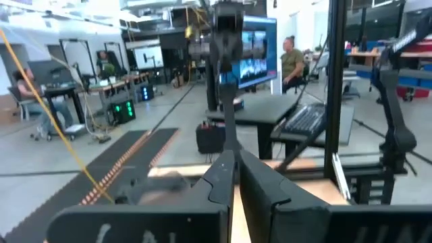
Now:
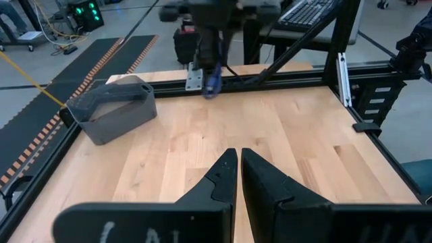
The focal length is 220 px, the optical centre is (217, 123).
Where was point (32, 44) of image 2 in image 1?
[74, 135]
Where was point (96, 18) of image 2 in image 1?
[130, 114]
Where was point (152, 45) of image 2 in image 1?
[175, 137]
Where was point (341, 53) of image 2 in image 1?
[334, 153]
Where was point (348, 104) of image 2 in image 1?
[347, 195]
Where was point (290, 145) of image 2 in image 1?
hidden
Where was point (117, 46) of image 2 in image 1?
[145, 137]
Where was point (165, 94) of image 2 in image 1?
hidden
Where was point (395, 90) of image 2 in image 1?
[389, 183]
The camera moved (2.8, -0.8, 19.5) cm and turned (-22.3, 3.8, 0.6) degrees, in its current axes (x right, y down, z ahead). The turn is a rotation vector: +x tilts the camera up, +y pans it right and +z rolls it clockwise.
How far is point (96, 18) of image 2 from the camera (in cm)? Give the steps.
In image 1: (130, 114)
Lens distortion: small
With the camera's turn undone = (130, 114) rotated by (22.3, -3.8, -0.6) degrees = (102, 21)
Shift in x = 102 - 96 = 6 px, too small to triangulate
Depth ≈ 411.7 cm
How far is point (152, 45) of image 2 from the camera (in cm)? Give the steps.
In image 1: (175, 137)
Lens distortion: small
With the camera's turn undone = (175, 137) rotated by (22.3, -3.8, -0.6) degrees = (156, 49)
Shift in x = 156 - 152 = 4 px, too small to triangulate
Depth ≈ 331.1 cm
